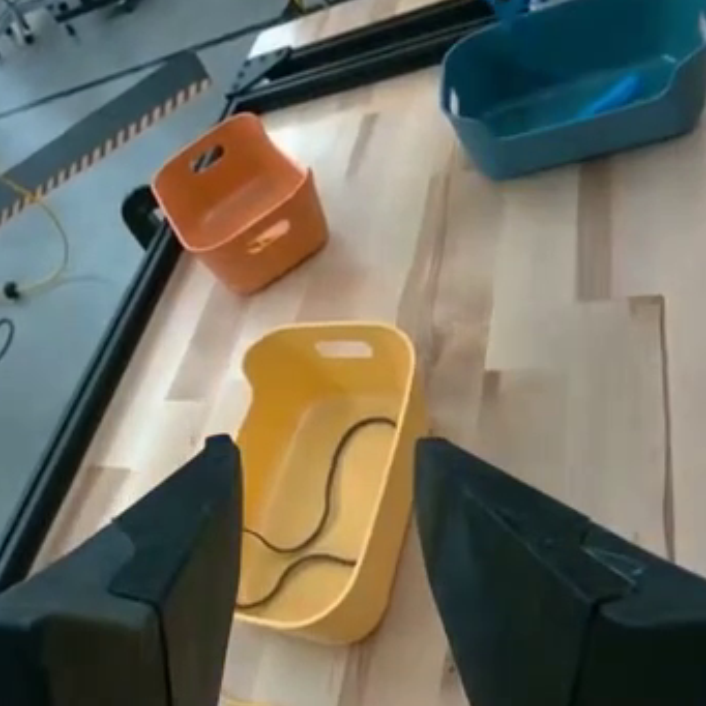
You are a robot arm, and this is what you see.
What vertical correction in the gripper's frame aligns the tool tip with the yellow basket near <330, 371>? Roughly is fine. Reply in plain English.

Move 9 cm down.

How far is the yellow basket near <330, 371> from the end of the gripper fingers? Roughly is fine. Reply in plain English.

Looks like 27 cm.

